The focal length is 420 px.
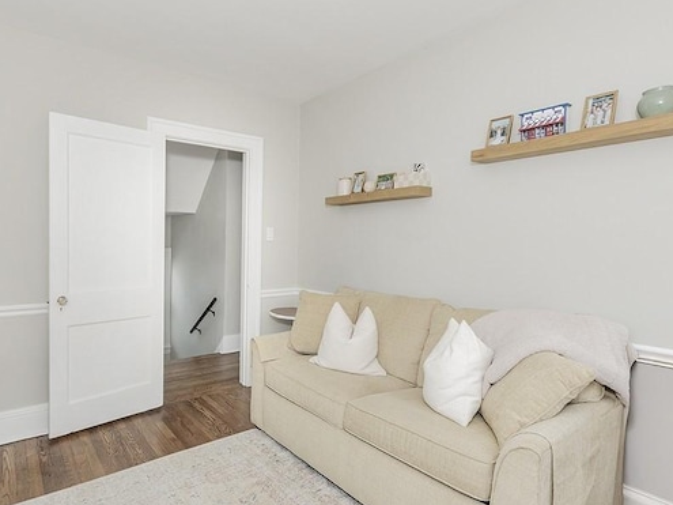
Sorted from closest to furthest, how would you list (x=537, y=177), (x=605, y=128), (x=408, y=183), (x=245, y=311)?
(x=605, y=128) < (x=537, y=177) < (x=408, y=183) < (x=245, y=311)

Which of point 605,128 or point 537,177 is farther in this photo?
point 537,177

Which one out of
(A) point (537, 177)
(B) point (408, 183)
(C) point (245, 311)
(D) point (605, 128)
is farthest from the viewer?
(C) point (245, 311)

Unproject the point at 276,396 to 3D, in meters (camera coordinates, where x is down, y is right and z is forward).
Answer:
(0.92, -0.39, 2.63)

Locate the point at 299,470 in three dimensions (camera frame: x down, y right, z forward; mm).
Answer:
(1243, -216, 2367)

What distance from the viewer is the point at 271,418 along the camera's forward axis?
2668mm

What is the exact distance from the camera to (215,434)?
2742 mm

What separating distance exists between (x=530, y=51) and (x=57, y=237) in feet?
10.0

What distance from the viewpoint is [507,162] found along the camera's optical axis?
2.53 meters

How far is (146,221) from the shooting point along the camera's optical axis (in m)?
2.99

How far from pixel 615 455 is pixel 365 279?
1922 mm

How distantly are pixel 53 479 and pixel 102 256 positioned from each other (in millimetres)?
1371

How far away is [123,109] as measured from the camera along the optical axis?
2.97 m

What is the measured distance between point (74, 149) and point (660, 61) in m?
3.22

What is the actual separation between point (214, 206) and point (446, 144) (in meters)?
3.03

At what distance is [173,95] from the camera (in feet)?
10.6

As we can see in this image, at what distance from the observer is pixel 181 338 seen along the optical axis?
5764mm

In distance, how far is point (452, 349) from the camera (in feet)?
6.46

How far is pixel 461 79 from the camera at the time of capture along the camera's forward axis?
9.05 feet

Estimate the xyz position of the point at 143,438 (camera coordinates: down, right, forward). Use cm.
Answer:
(123, -127, 263)

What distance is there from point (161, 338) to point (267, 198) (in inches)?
60.9

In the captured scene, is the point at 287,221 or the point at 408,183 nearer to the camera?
the point at 408,183
